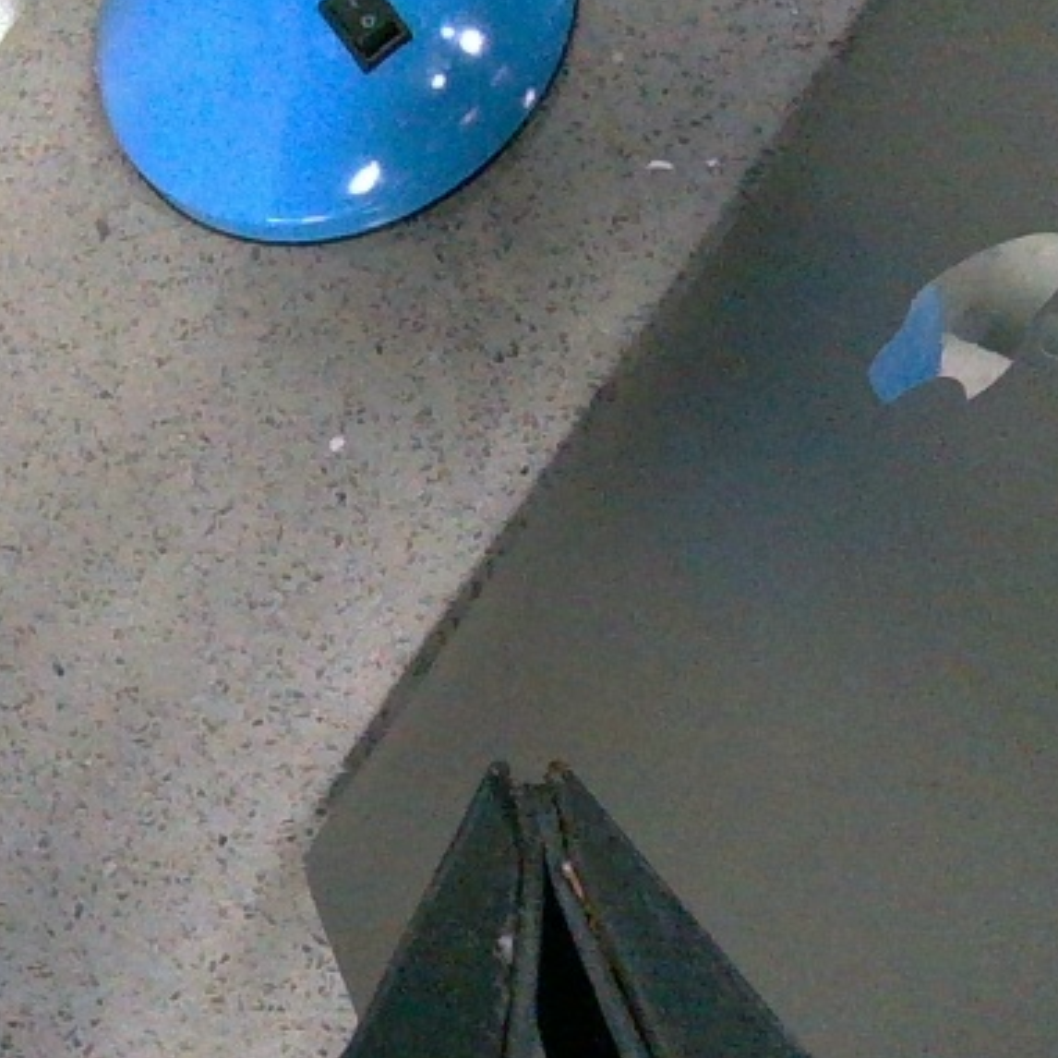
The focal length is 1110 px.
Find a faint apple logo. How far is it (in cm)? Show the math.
Location: (981, 319)
Edges: (870, 367), (1055, 293)
Apparent span = sqrt((1055 - 870)^2 + (367 - 293)^2) = 199 px
Actual span: about 4.1 cm
Depth = focal length * actual span / apparent span = 1110 * 4.1 / 199 = 22.9 cm
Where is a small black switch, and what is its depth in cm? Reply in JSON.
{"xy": [361, 12], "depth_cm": 27.0}
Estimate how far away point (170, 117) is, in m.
0.305
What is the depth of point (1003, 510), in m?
0.232
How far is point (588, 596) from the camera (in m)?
0.257
